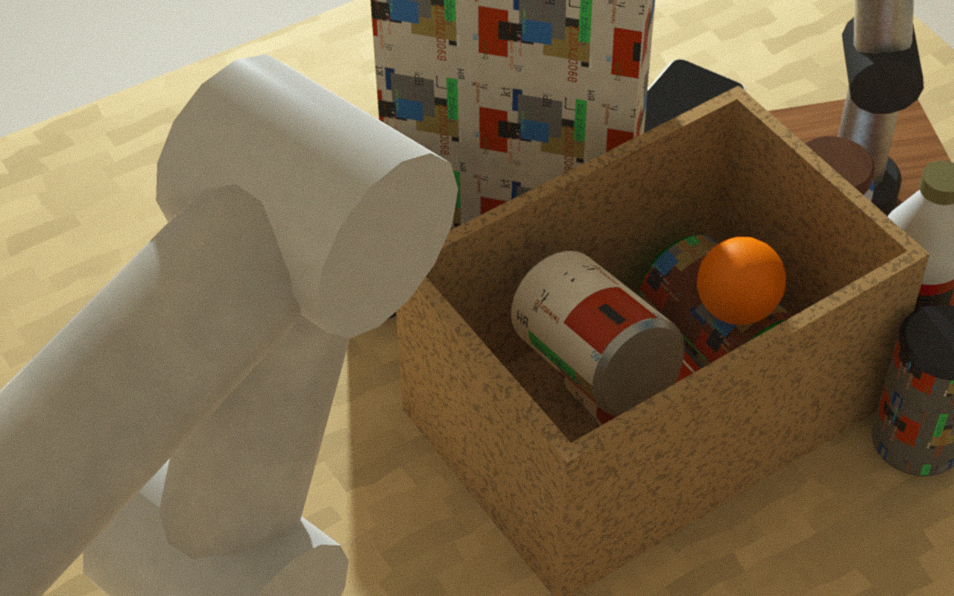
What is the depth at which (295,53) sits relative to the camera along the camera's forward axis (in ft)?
5.122

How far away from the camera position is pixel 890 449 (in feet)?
4.113

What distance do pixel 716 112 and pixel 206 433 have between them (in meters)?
0.517

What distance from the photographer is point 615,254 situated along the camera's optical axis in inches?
51.76

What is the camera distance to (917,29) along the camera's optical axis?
1.574 m

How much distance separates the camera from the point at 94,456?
0.780 m

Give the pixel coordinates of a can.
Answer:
[596,331]

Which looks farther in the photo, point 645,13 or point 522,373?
point 522,373

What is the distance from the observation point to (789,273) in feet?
4.323

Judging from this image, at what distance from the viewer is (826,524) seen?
4.059 feet

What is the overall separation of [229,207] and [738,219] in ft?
1.993

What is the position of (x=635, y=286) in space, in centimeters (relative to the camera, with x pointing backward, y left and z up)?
(-136.3, -12.3, 0.9)

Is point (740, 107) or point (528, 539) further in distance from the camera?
point (740, 107)

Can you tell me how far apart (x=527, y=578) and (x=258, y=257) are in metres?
0.465

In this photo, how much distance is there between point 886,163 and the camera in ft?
4.562

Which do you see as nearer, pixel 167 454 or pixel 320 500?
pixel 167 454

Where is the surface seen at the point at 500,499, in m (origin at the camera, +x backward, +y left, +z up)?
(-1.205, -0.016, -0.139)

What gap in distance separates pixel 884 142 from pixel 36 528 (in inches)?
32.05
